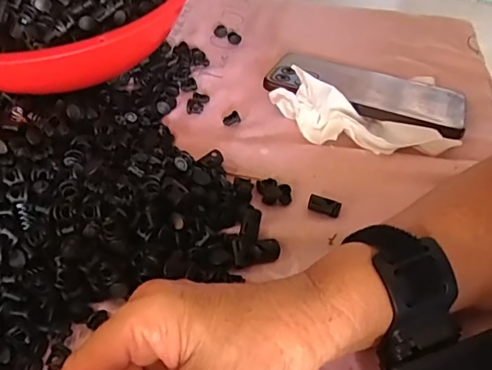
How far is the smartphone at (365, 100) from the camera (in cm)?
40.2
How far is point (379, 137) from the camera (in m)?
0.34
